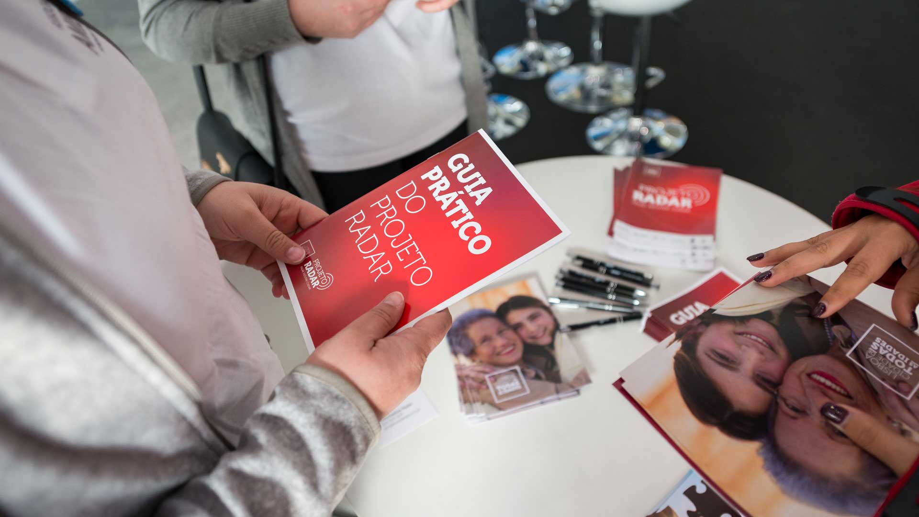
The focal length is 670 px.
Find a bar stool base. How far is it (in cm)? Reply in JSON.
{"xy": [625, 129], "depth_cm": 234.0}
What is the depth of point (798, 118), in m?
2.234
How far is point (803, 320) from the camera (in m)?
0.714
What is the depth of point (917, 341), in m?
0.676
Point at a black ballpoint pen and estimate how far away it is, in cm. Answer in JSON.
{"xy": [589, 305], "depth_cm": 98.9}
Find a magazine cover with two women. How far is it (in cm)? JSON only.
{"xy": [511, 352], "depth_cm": 93.6}
